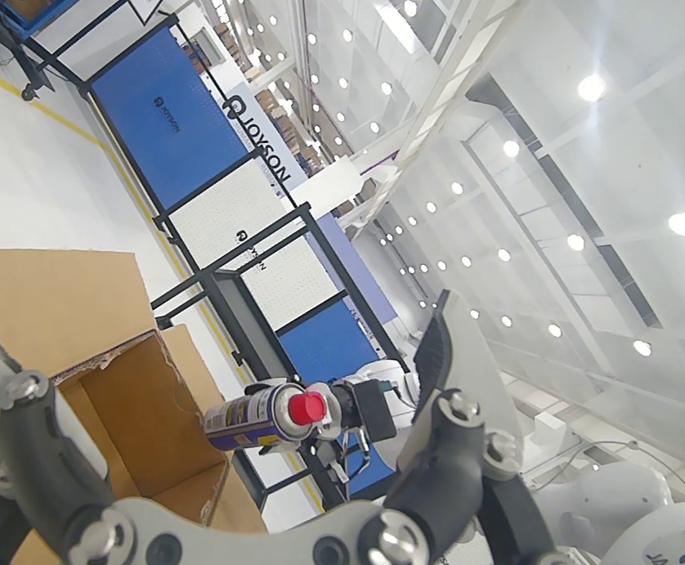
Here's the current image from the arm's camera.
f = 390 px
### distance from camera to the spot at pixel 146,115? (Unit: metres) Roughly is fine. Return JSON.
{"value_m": 3.1}

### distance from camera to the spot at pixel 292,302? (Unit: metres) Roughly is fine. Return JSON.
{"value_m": 3.2}

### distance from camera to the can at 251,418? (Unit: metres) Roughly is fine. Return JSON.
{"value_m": 0.4}

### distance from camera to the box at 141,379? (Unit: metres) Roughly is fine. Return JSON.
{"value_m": 0.5}

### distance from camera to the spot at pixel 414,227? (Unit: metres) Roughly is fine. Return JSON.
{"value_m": 7.0}

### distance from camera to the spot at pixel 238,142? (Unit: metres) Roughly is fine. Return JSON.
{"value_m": 3.2}

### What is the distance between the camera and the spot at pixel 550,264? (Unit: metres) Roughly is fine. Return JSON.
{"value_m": 6.1}

